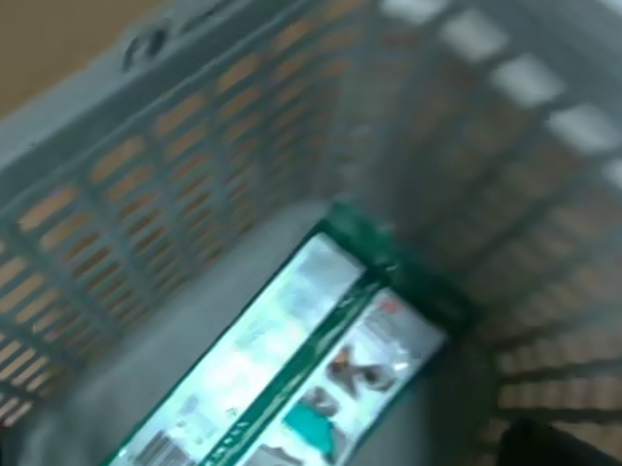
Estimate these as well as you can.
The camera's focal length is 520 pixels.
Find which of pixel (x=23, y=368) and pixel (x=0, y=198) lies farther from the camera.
Pixel (x=23, y=368), it's more distant.

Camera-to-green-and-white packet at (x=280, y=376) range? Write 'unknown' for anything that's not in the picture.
I'd say 389mm.

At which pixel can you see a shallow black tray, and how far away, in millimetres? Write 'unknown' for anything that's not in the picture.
unknown

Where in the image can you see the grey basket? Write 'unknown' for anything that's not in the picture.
(x=32, y=209)

